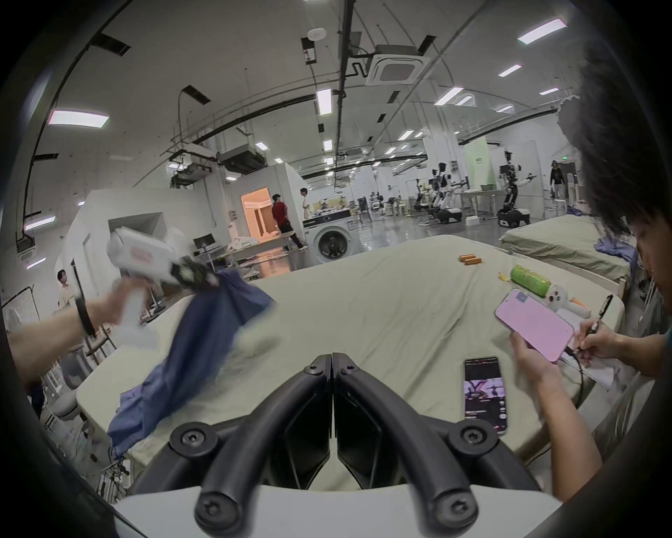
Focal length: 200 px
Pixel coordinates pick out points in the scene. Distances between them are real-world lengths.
point 206,125 to point 275,351 straight line ... 8.01 m
point 344,249 to point 267,171 straight line ... 5.92 m
point 440,230 to point 491,263 straight line ... 3.85 m
depth reading for point 344,249 ... 2.47 m
depth at point 440,230 ... 3.98 m
depth of point 491,263 ... 0.63 m
sensor-to-point 275,351 distance ... 0.49 m
measured depth of point 206,125 ... 4.73 m
